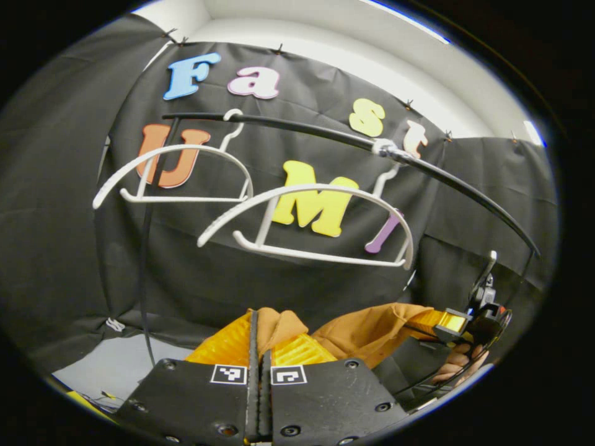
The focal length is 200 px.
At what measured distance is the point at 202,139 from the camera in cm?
62.4

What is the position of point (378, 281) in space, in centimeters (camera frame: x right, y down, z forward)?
(42.8, 33.4, 91.6)

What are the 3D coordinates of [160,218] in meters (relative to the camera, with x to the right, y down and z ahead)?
(-0.538, -0.020, 0.639)

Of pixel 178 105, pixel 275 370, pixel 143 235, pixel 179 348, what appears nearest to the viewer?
pixel 275 370

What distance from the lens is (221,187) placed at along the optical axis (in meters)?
0.684

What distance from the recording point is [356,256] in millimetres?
849

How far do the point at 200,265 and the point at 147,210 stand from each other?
480 mm

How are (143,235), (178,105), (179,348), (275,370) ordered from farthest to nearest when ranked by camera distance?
(179,348)
(178,105)
(143,235)
(275,370)

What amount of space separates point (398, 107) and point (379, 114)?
171mm

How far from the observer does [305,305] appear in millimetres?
871

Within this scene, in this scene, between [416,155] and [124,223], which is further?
[416,155]

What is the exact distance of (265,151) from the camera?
69.1 cm

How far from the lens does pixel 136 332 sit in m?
0.651

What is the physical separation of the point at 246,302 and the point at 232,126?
85.5cm

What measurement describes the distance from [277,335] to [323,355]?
0.030 metres

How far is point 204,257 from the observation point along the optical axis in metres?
0.712

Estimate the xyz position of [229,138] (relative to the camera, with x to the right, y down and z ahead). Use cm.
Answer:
(-10.1, -15.3, 26.9)

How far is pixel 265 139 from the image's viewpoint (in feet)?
2.234

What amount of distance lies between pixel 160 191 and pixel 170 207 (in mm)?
88

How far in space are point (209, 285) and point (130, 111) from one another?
956 mm

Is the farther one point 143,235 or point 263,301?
point 263,301

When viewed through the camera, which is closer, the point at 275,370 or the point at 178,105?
the point at 275,370

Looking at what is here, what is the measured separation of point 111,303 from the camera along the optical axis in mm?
559
